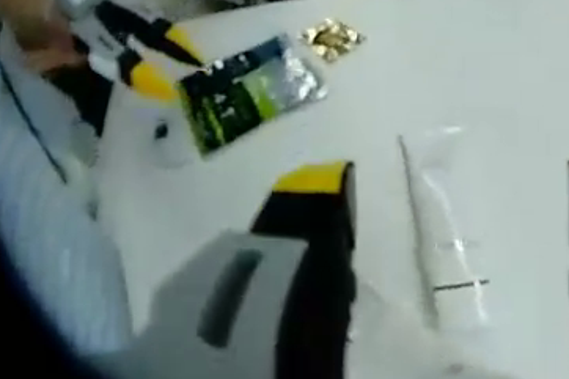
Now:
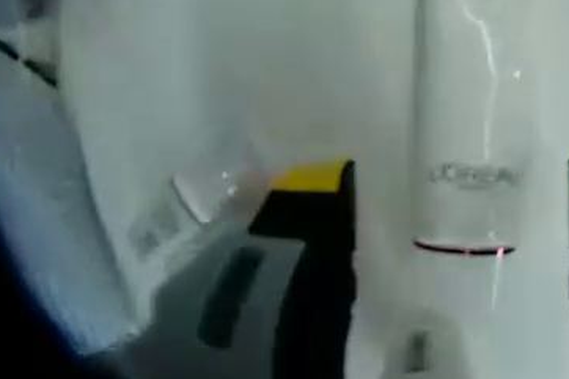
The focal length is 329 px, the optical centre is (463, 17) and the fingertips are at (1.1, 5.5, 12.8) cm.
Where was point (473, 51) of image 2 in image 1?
[439, 198]
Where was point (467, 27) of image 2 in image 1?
[430, 190]
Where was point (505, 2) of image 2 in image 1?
[452, 173]
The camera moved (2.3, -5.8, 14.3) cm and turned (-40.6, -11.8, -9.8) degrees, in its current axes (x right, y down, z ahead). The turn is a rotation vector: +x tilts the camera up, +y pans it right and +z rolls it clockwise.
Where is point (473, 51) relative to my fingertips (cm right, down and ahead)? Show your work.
In image 1: (439, 198)
Lens distortion: too large to triangulate
Depth ≈ 14.8 cm
Right of the camera = (x - centre x) · depth / focal length = (473 - 463) · 14.8 / 329 = 0.4 cm
Down from the camera = (y - centre y) · depth / focal length = (51 - 17) · 14.8 / 329 = 1.5 cm
Offset = (right, down, depth) - fingertips = (0.4, 1.5, 14.8) - (1.1, 5.5, 12.8) = (-0.7, -4.0, 2.0) cm
Is that point where the fingertips would close? no
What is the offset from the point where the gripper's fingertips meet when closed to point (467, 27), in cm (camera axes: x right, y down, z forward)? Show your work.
In image 1: (430, 190)
Lens distortion: too large to triangulate
Depth ≈ 15.0 cm
Right of the camera = (x - centre x) · depth / focal length = (467 - 463) · 15.0 / 329 = 0.2 cm
Down from the camera = (y - centre y) · depth / focal length = (27 - 17) · 15.0 / 329 = 0.5 cm
Offset = (right, down, depth) - fingertips = (0.2, 0.5, 15.0) - (1.1, 5.5, 12.8) = (-0.9, -5.0, 2.2) cm
Is that point where the fingertips would close? no
